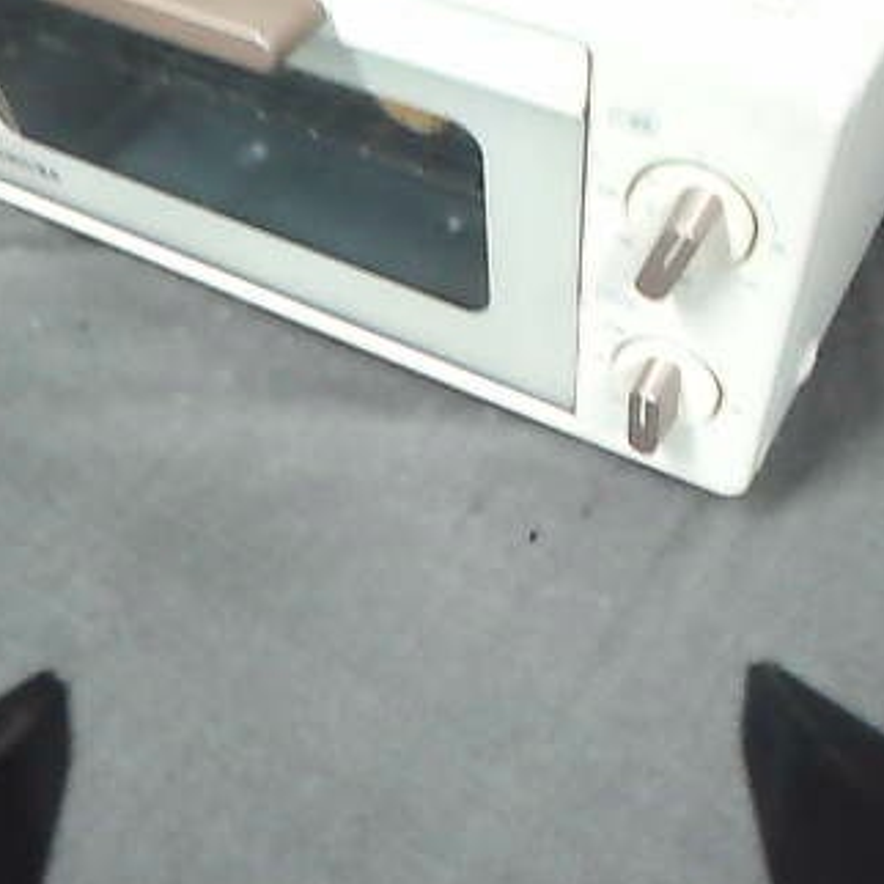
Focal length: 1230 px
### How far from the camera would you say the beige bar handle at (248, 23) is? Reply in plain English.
Approximately 0.344m.

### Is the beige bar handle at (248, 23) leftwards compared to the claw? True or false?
True

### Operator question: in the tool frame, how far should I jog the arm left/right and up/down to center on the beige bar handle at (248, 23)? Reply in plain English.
The gripper should go 0.043m to the left and 0.048m up.

